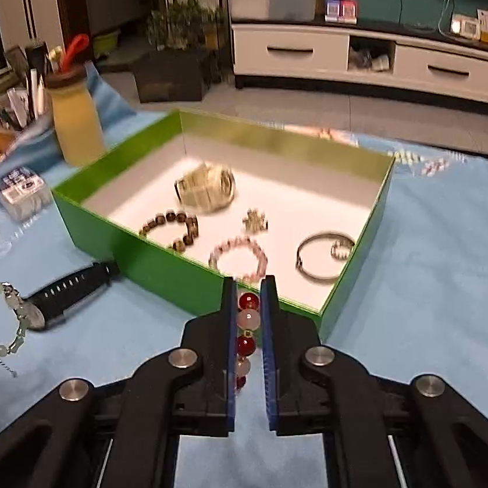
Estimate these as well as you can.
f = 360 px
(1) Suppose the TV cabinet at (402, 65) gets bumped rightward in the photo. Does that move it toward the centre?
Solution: no
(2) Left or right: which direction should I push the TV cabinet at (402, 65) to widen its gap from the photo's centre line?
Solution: right
